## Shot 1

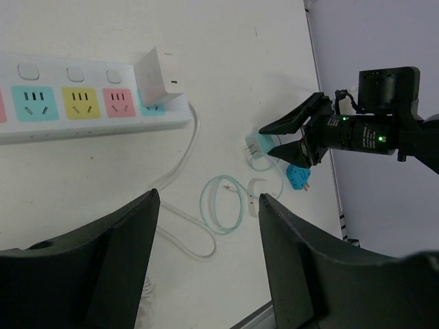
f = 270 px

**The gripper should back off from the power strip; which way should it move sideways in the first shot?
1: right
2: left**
1

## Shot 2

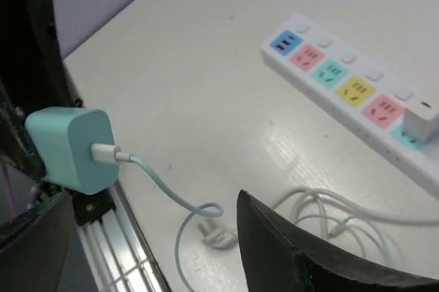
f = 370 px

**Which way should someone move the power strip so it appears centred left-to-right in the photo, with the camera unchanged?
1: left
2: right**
1

